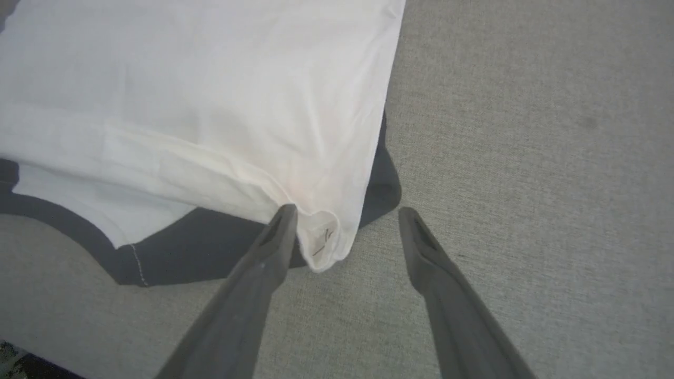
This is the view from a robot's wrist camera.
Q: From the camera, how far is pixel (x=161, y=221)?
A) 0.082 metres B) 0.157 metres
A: B
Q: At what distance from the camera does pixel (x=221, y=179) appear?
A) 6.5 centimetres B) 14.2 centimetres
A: B
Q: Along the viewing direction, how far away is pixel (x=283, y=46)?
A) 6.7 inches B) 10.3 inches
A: A
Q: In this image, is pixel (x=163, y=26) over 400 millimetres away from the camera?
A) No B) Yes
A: A
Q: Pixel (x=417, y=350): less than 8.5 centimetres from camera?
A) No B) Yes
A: A
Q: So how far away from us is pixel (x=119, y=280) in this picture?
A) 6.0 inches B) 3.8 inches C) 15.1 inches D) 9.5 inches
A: A
